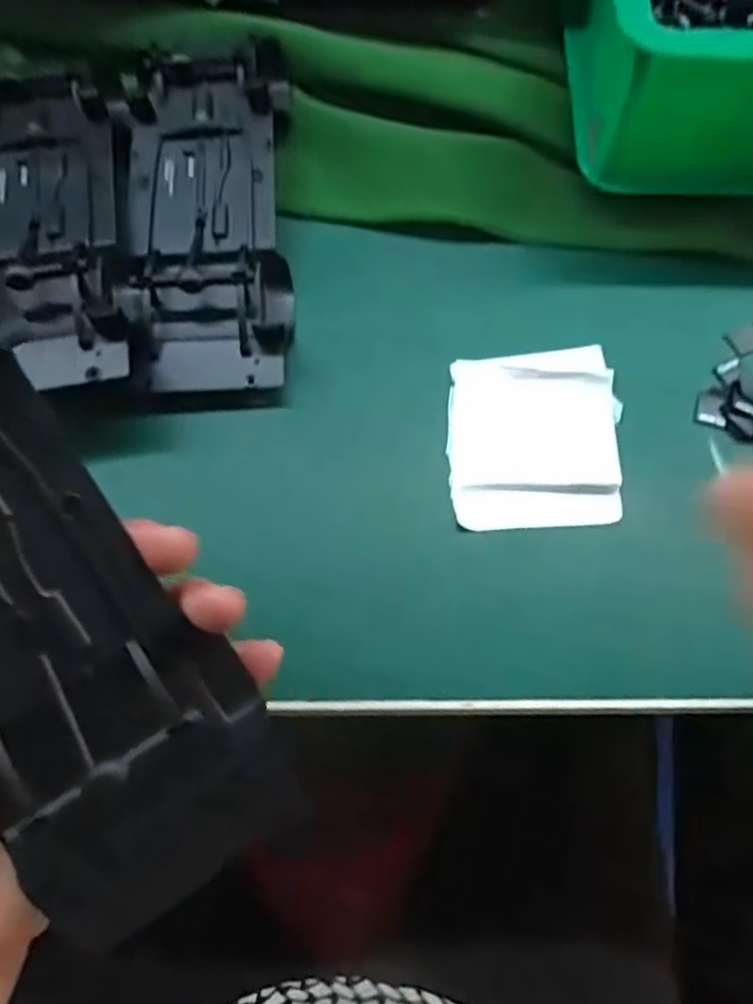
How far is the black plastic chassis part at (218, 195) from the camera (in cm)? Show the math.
Endpoints: (203, 59), (209, 393)
Real size ≈ 15.5 cm
Size in pixels = √((209 - 203)² + (393 - 59)²) = 334 px
Focal length ≈ 680 px
Distance = focal length × real size / size in pixels = 680 × 15.5 / 334 = 31.6 cm
